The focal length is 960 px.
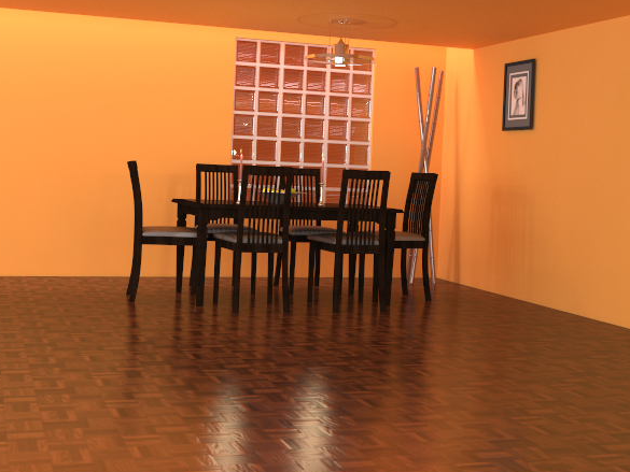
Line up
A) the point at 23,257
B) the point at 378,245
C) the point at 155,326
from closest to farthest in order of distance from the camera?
1. the point at 155,326
2. the point at 378,245
3. the point at 23,257

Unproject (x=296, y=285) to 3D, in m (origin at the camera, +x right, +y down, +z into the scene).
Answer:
(-0.13, 0.33, 6.52)

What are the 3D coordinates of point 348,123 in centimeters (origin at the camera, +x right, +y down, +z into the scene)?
(25, -84, 707)

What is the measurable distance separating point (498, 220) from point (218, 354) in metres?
3.07

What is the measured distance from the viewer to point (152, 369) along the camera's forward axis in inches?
145

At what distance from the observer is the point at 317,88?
6971 millimetres

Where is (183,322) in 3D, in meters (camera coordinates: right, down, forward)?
(-0.66, 0.43, 4.81)

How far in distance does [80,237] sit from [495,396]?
12.4 ft

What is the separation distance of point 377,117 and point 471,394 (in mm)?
3899

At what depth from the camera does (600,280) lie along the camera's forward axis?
18.0 feet

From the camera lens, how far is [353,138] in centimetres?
710

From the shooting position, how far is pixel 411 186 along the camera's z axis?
245 inches

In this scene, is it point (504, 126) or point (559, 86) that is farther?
point (504, 126)

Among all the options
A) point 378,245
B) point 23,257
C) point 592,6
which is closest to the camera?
point 592,6

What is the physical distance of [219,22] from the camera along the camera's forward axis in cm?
603

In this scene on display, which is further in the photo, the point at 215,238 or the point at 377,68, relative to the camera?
the point at 377,68

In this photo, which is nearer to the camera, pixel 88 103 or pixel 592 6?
pixel 592 6

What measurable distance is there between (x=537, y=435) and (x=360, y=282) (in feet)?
9.45

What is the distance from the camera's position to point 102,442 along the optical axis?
270 cm

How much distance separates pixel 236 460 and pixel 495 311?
335 centimetres

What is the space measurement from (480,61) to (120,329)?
3.52 m

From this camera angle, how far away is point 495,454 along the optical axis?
2.77 meters

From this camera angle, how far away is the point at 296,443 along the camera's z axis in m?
2.78
